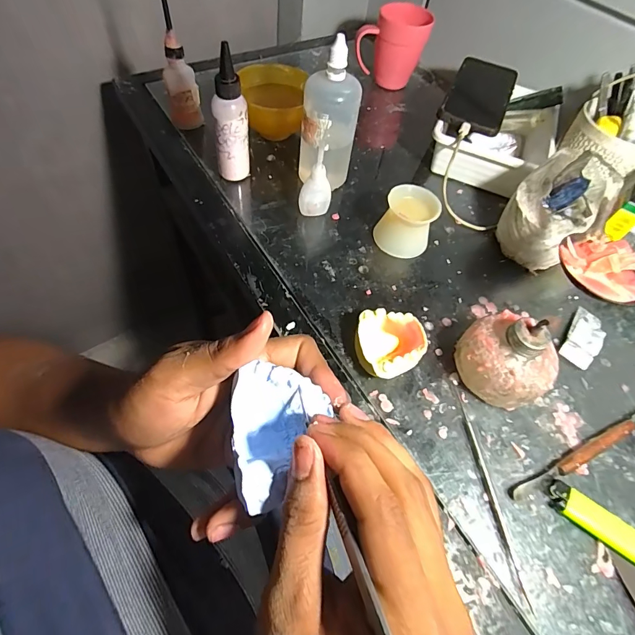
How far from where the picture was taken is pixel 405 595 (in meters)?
0.153

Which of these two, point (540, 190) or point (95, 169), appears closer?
point (540, 190)

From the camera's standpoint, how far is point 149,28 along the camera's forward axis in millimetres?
589

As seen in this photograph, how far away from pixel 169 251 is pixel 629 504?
33.95 inches

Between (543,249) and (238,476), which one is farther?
(543,249)

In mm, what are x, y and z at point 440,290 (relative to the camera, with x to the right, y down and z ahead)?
(130, -31, 409)

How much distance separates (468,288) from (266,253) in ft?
0.724

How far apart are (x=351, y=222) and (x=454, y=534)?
312 mm

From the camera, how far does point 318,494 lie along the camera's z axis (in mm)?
178

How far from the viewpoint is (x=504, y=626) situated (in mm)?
278

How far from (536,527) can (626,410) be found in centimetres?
14.5

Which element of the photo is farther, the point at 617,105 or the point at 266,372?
the point at 617,105

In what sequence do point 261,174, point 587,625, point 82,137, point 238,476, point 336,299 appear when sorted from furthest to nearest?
point 82,137 > point 261,174 > point 336,299 > point 587,625 > point 238,476

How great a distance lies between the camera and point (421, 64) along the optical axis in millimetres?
641

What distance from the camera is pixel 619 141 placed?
0.394 meters

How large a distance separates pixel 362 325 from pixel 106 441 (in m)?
0.219

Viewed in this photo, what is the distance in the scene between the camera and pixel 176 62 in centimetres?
42.4

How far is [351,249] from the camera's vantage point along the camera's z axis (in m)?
0.423

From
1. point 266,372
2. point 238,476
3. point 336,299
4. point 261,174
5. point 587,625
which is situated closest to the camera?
point 238,476

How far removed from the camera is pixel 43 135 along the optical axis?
0.610 meters

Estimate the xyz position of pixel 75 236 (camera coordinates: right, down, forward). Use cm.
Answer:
(-50.3, -17.1, 76.8)

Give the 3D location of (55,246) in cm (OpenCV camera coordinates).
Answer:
(-54.0, -14.9, 76.4)

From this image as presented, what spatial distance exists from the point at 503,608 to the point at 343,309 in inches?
9.85
